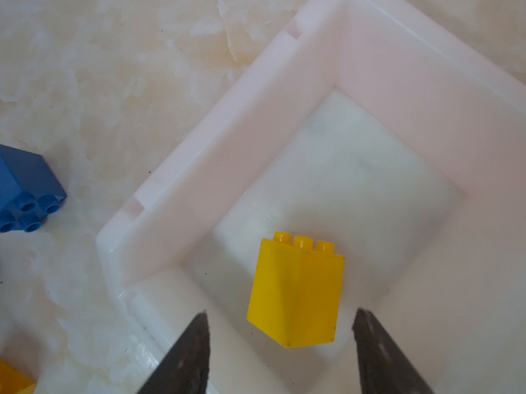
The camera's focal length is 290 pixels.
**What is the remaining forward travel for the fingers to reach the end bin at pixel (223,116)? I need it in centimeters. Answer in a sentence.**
In the gripper's forward direction, the gap from the tips to the end bin at pixel (223,116) measures 4.5 centimeters.

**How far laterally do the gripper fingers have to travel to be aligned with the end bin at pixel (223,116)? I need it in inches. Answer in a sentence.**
To line the gripper up with the end bin at pixel (223,116), it needs to move 0.8 inches left.

